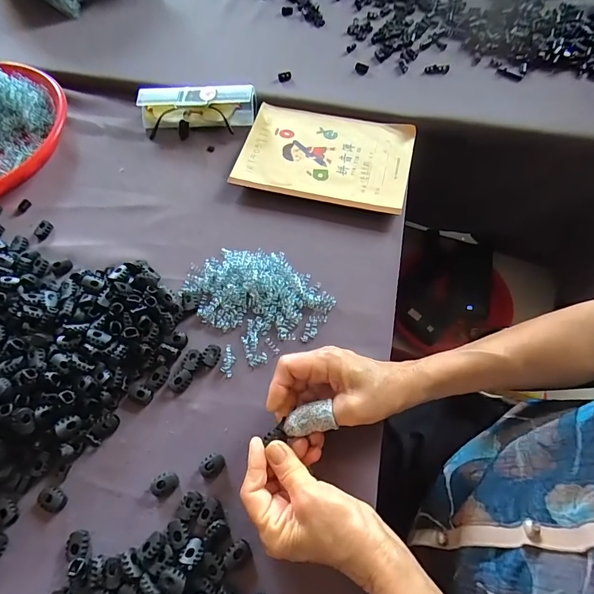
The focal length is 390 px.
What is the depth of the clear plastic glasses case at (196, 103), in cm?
51.9
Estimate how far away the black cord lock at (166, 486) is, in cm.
33.8
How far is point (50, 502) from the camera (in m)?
0.328
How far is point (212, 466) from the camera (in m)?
0.339
